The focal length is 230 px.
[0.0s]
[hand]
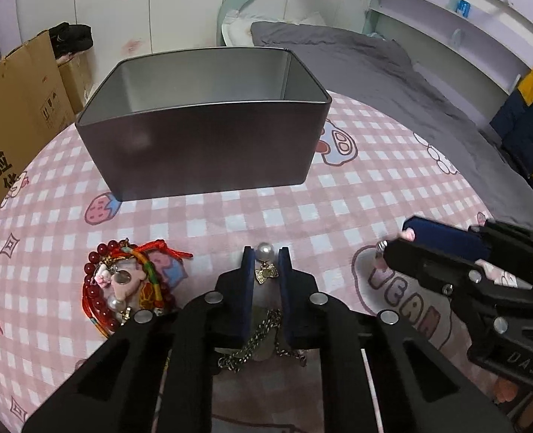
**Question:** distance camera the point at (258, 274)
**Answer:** 12.6 cm

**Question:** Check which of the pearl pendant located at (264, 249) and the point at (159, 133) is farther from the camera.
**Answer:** the pearl pendant located at (264, 249)

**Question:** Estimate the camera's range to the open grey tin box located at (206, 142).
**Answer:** 11.5 cm

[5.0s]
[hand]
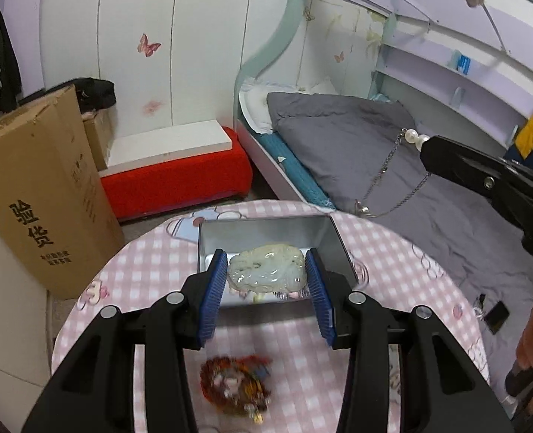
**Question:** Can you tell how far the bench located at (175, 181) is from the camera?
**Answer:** 104.9 cm

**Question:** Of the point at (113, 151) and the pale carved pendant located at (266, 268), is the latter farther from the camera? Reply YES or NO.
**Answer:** NO

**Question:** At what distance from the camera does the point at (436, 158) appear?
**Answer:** 8.4 cm

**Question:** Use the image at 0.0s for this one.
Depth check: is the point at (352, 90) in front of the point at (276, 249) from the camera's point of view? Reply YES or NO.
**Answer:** NO

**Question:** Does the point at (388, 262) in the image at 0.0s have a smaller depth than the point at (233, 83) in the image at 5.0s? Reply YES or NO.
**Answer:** YES

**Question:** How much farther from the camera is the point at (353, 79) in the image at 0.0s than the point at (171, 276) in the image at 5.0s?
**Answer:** 48.9 cm

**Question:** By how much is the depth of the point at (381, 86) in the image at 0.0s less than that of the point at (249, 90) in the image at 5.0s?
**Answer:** 42.5 cm

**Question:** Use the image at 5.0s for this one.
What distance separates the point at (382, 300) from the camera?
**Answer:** 25.5 cm

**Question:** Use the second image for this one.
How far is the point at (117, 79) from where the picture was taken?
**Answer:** 84.6 cm

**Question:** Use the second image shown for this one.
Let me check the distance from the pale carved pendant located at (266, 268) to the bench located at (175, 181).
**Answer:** 104.4 cm

